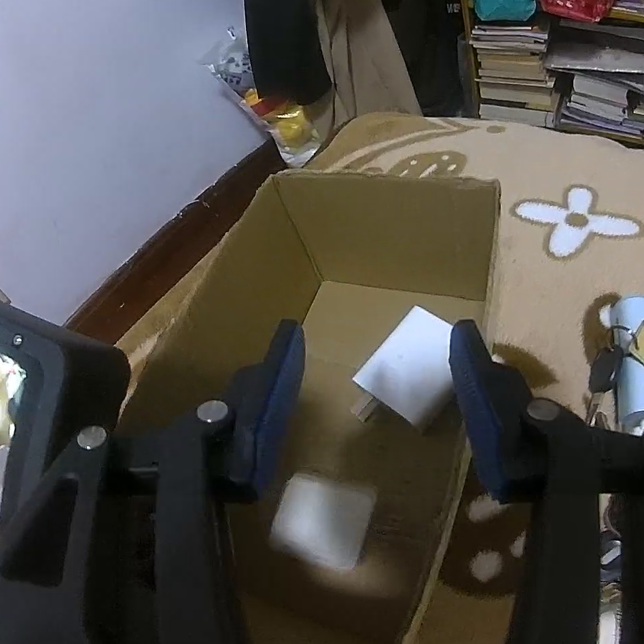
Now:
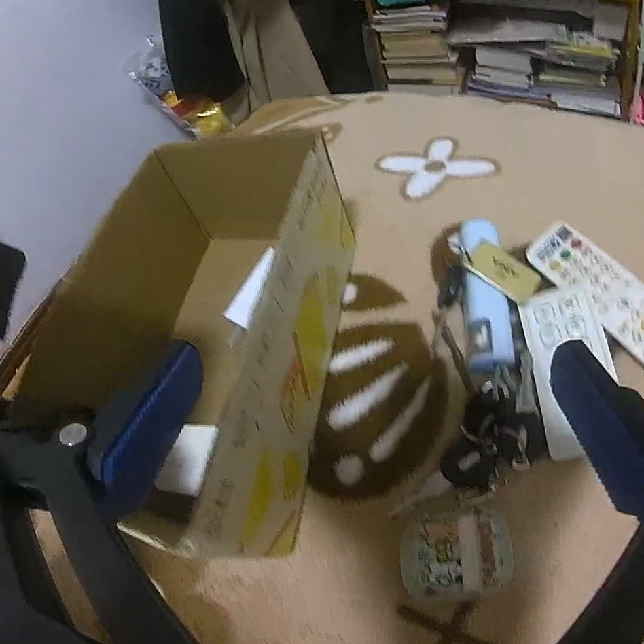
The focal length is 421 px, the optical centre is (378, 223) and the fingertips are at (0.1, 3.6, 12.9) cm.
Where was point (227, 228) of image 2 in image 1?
[347, 271]
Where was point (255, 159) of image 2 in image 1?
[407, 201]
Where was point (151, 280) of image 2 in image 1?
[255, 328]
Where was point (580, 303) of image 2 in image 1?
out of view
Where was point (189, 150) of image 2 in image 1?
[315, 184]
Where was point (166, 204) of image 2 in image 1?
[278, 242]
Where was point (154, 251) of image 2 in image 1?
[265, 297]
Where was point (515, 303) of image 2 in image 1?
out of view
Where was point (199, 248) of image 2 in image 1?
[309, 291]
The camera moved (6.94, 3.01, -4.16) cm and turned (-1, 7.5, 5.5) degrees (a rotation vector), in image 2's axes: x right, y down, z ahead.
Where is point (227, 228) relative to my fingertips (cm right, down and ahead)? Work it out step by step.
Match in image 1: (347, 271)
Lens distortion: too large to triangulate
Depth by eye: about 34.5 cm
Right of the camera: about -12.9 cm
Down from the camera: about 0.5 cm
Offset = (right, down, depth) - fingertips = (-12.9, 0.5, 34.5) - (0.1, 3.6, 12.9) = (-13.0, -3.1, 21.6) cm
Between the fingers? no
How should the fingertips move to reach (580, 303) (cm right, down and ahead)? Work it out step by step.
Match in image 1: out of view, so can't triangulate
Depth by eye: about 23.3 cm
Right of the camera: about 12.4 cm
Down from the camera: about 5.0 cm
Offset = (right, down, depth) - fingertips = (12.4, 5.0, 23.3) - (0.1, 3.6, 12.9) = (12.3, 1.4, 10.4) cm
Between the fingers? no
